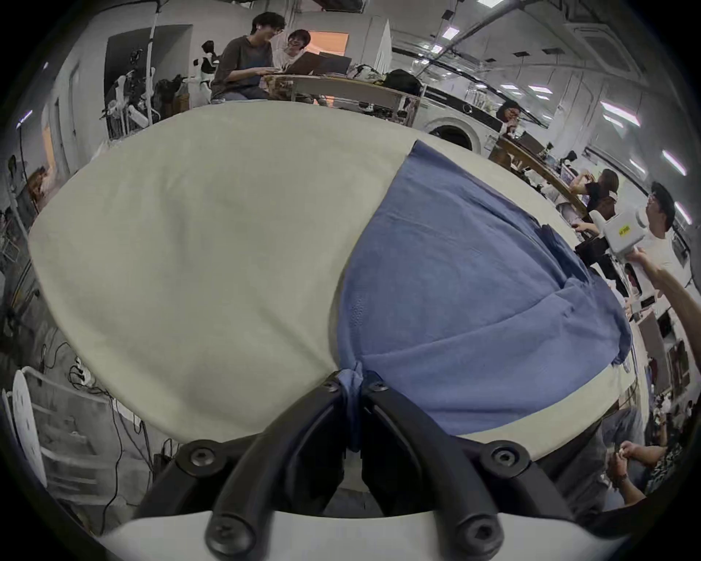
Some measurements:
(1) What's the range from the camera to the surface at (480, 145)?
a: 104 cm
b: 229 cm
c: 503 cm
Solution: a
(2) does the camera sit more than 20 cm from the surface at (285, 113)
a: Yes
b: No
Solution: a
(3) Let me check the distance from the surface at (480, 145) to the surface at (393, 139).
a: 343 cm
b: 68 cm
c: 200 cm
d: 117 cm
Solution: d
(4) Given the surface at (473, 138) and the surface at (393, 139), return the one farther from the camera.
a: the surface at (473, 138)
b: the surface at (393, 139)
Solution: a
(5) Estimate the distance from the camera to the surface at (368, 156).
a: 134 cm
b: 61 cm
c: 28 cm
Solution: c
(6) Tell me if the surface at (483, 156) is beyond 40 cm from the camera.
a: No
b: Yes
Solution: b
